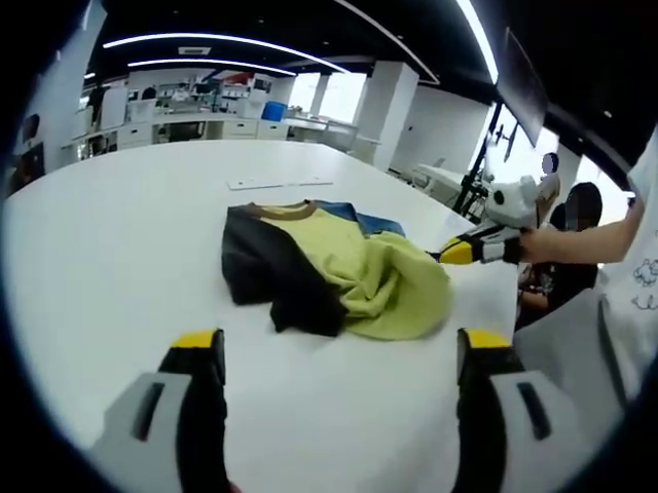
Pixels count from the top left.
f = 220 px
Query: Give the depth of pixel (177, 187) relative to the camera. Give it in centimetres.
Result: The depth is 37.1cm.
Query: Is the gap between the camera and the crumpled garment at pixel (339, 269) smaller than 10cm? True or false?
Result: False
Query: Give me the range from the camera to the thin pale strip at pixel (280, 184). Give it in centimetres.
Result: Maybe 51.0cm.
